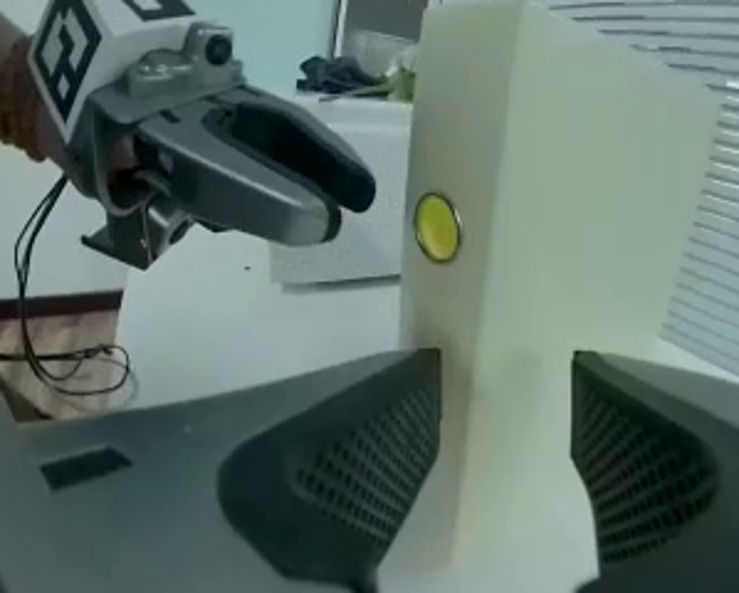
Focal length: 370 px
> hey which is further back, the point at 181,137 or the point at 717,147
The point at 717,147.
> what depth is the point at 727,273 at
About 32.2 centimetres.
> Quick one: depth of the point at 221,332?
About 45.4 centimetres.
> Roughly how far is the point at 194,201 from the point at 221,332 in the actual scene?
About 32.1 centimetres.
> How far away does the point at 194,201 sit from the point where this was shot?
About 15.7 centimetres.
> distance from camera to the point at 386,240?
About 52.1 centimetres.
